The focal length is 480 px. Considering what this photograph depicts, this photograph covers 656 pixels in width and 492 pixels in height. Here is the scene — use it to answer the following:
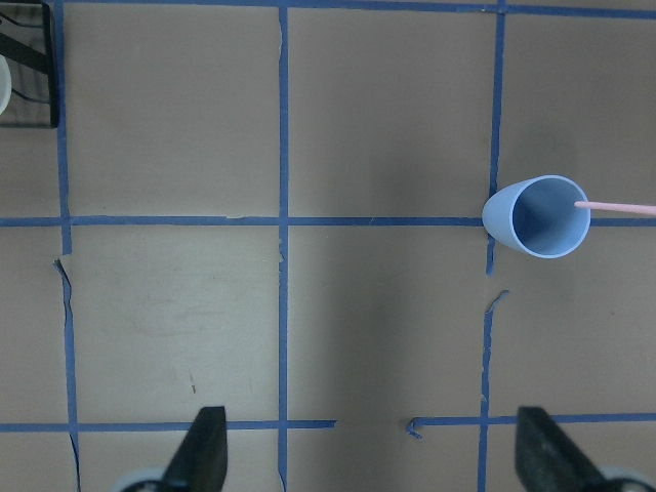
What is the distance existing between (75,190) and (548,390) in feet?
1.946

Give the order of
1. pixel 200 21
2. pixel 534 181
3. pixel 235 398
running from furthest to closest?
pixel 235 398 → pixel 200 21 → pixel 534 181

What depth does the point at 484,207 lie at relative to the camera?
0.545 meters

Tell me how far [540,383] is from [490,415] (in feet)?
0.233

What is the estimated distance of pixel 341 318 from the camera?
550 mm

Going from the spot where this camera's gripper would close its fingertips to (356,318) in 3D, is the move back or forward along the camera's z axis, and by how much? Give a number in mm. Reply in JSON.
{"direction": "forward", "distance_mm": 391}

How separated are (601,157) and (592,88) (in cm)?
7.9

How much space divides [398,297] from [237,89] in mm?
295

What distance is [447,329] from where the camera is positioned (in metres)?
0.557

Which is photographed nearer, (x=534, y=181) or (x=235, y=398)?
(x=534, y=181)

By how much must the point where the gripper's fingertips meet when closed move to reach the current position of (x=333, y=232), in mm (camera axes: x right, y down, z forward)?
(-9, -75, 381)

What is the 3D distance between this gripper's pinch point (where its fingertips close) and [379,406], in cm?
42.4

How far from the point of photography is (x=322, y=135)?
1.742 ft

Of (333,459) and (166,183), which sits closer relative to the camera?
(166,183)

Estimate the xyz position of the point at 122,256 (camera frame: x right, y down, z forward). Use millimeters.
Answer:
(-233, 10, 531)

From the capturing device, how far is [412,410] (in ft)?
1.849

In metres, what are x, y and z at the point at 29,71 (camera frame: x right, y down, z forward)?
(-0.320, -0.188, 0.502)

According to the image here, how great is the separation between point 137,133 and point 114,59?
0.268 feet

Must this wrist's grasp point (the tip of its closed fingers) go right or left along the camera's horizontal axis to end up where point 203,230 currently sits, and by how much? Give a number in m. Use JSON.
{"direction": "left", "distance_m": 0.155}

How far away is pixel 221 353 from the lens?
1.793 ft

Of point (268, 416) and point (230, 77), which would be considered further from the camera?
point (268, 416)

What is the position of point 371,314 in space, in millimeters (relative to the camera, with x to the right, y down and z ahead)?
(47, 77, 551)

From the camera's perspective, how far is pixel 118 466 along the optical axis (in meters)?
0.552

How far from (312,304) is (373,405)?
141 mm

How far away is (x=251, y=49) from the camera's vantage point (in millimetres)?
519

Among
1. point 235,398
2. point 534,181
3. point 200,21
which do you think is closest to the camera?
point 534,181

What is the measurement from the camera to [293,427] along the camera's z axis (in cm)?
55.8
